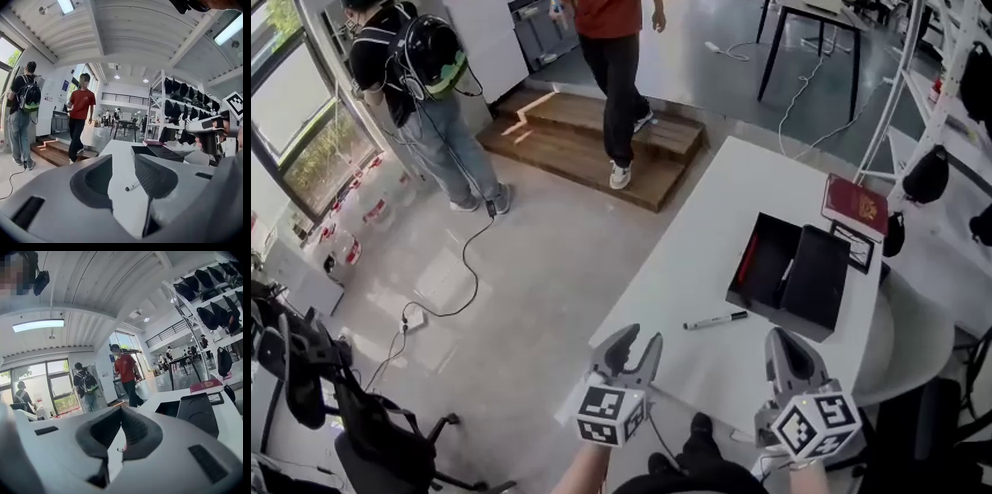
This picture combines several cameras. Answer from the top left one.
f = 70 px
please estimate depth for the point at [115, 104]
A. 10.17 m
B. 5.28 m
B
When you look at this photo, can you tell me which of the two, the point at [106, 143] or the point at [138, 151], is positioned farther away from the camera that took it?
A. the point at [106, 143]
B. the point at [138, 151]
A
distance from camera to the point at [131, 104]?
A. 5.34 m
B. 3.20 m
A
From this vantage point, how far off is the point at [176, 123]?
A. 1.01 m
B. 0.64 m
A
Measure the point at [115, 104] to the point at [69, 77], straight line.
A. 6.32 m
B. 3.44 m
B
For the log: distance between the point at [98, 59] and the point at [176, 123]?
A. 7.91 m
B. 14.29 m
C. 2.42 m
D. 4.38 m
C
